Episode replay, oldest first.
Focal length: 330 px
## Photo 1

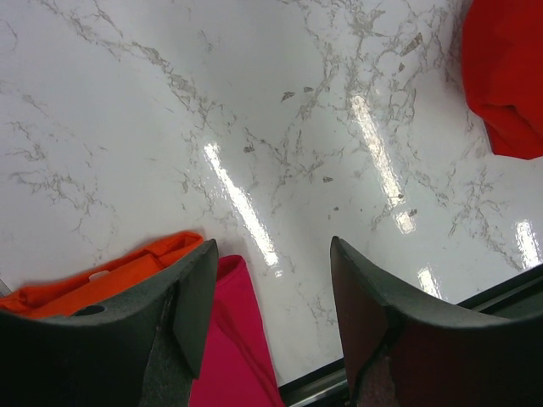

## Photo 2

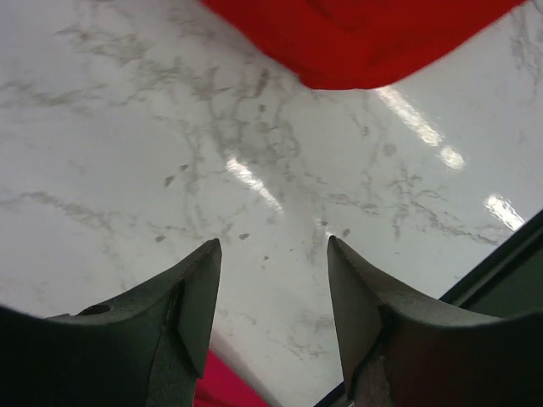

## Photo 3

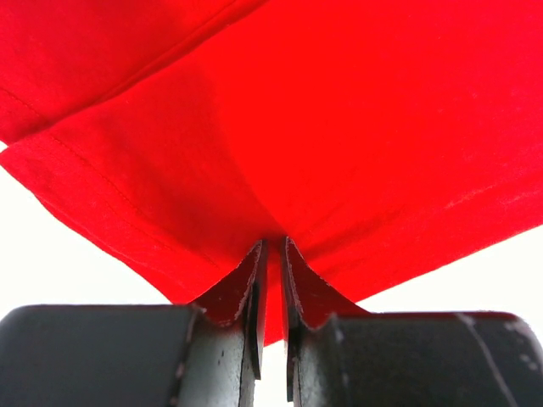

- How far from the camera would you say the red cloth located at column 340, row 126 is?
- Roughly 122 mm
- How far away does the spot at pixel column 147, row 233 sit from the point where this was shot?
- Roughly 135 mm
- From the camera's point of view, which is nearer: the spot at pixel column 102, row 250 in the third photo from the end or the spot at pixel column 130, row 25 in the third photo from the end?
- The spot at pixel column 130, row 25 in the third photo from the end
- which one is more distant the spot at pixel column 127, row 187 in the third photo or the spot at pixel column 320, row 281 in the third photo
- The spot at pixel column 127, row 187 in the third photo
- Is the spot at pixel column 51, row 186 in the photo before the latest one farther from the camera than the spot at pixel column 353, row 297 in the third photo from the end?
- Yes
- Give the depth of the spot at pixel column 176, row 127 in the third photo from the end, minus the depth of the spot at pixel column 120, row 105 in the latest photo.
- 201 mm
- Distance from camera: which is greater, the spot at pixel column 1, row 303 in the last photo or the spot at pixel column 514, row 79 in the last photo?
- The spot at pixel column 1, row 303 in the last photo
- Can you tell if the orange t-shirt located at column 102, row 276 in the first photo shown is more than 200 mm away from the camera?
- Yes
